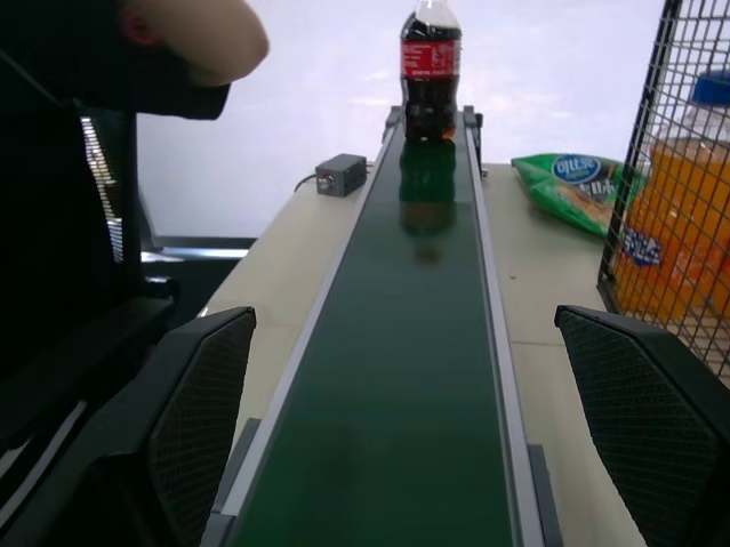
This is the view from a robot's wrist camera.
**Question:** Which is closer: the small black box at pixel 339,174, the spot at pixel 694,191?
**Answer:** spot at pixel 694,191

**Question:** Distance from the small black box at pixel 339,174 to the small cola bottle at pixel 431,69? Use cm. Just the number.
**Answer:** 16.1

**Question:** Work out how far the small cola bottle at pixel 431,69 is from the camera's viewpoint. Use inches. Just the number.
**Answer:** 17.4

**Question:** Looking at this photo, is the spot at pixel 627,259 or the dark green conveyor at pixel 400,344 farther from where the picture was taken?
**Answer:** spot at pixel 627,259

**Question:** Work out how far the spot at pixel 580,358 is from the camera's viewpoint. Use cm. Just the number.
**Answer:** 9.3

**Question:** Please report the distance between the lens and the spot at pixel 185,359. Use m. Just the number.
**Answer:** 0.070

